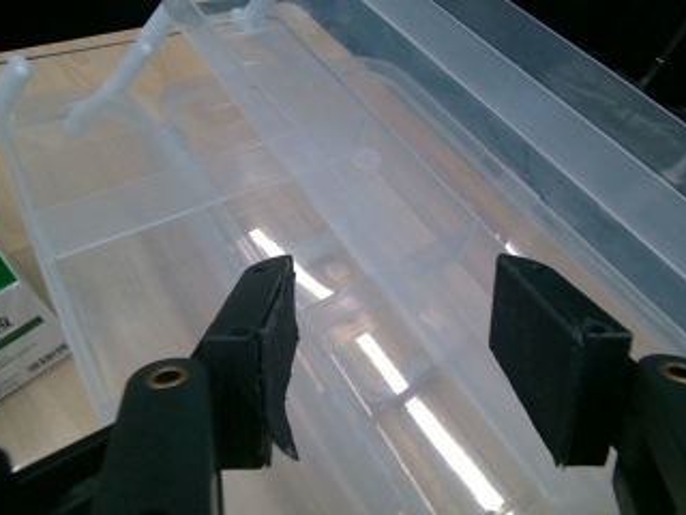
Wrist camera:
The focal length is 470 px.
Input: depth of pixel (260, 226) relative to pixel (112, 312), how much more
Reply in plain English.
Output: 5.7 cm behind.
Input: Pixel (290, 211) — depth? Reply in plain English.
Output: It's about 35.9 cm away.
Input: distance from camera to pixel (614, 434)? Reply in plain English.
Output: It's about 7.1 cm away.
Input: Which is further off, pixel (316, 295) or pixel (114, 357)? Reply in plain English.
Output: Farther: pixel (316, 295)
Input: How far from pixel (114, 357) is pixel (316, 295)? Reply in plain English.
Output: approx 12.8 cm
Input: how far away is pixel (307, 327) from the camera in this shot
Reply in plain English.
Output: Roughly 30.5 cm from the viewpoint.
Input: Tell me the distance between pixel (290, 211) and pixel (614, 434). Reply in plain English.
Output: Roughly 30.6 cm in a straight line.
